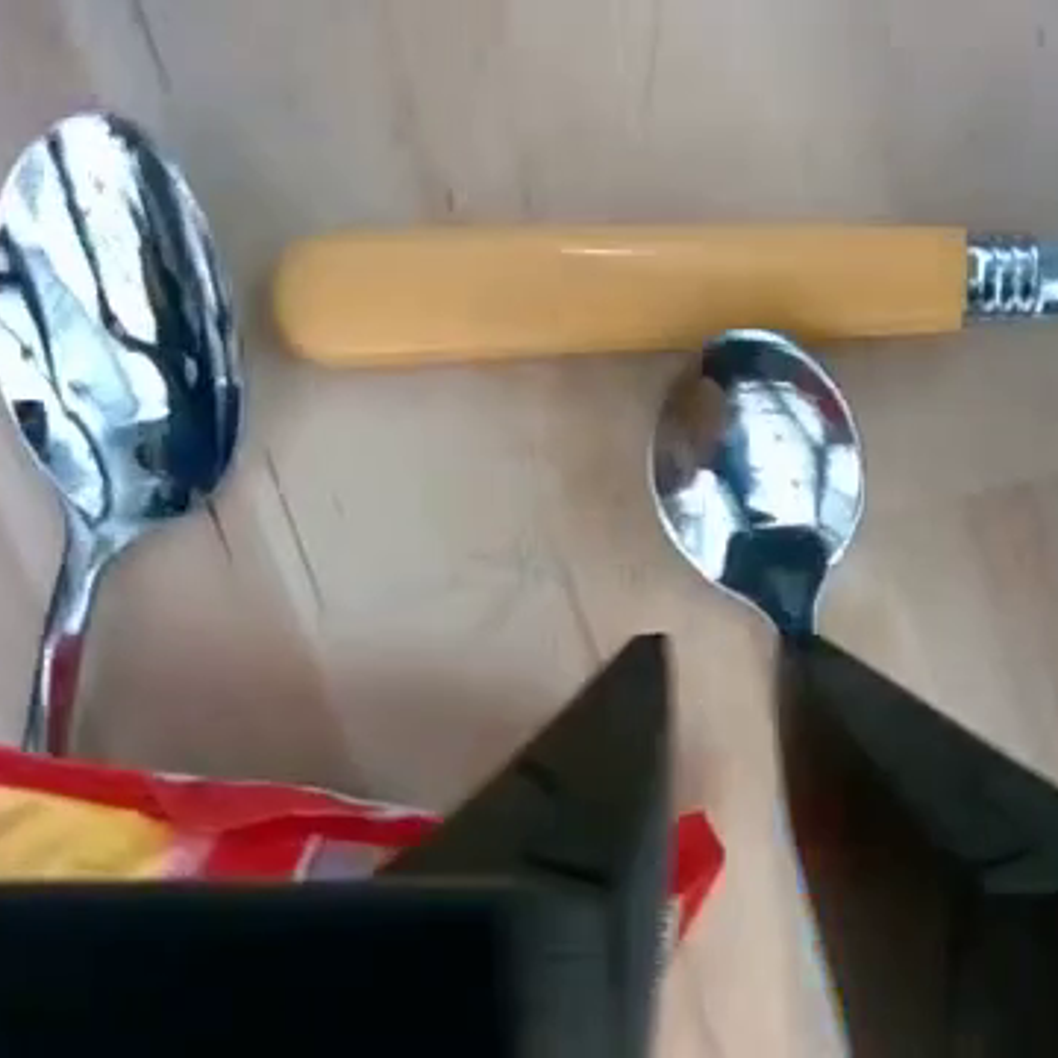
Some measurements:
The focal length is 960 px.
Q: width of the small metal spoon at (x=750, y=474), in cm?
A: 3.0 centimeters
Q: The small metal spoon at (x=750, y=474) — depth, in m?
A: 0.122 meters
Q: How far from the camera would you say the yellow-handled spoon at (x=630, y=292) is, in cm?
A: 13.0 centimeters
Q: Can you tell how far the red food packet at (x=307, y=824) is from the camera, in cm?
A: 14.1 centimeters
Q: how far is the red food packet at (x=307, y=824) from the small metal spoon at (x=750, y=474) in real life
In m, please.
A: 0.084 meters
